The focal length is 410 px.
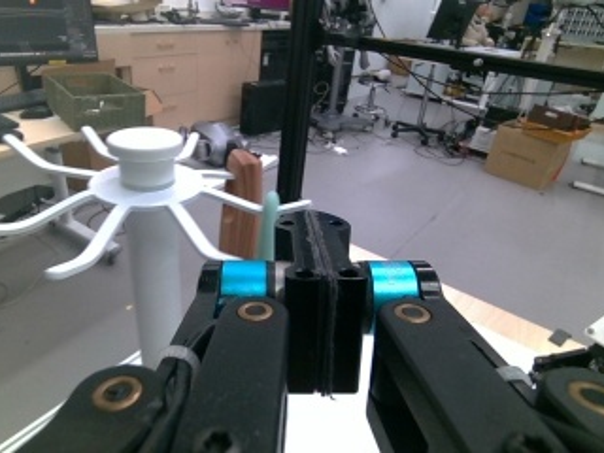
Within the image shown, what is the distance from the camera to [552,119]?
2.830 metres

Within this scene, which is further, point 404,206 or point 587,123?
point 587,123

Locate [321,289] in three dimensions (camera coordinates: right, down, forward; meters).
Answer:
(0.004, 0.013, 0.083)

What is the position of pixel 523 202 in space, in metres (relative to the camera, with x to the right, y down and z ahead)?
(1.456, -0.156, 2.821)

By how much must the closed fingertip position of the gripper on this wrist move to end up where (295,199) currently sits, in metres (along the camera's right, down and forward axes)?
(-0.030, -0.118, 1.551)

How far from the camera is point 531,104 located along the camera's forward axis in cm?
319.1

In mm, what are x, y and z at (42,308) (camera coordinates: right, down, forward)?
(-982, 311, 1467)

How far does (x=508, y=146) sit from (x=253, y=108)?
1935 mm

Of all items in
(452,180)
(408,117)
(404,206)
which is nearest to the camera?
(404,206)

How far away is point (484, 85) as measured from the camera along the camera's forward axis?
12.541 ft

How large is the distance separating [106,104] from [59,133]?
0.612ft

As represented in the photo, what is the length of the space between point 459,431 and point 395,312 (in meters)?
0.026

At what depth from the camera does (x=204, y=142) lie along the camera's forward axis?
8.514ft

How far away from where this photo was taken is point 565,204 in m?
2.875

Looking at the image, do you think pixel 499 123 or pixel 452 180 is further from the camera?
pixel 499 123

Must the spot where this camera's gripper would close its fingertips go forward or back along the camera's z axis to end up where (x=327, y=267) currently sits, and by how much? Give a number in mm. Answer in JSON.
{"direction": "back", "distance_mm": 26}

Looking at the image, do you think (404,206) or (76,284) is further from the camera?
(404,206)

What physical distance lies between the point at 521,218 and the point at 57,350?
2580 millimetres

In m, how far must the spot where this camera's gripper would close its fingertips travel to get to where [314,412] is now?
0.489

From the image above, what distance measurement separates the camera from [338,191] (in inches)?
105.30

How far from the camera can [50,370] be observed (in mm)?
1248

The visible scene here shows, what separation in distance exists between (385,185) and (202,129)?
1.282m

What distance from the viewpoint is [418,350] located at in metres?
0.064

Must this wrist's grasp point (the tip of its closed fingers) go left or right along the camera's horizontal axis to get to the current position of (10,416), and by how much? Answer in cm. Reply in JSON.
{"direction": "left", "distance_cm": 83.6}

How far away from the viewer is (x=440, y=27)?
12.242ft

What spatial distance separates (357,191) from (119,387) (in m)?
2.689

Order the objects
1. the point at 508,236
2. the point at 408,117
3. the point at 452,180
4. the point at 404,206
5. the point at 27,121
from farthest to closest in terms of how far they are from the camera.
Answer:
the point at 408,117
the point at 452,180
the point at 404,206
the point at 508,236
the point at 27,121
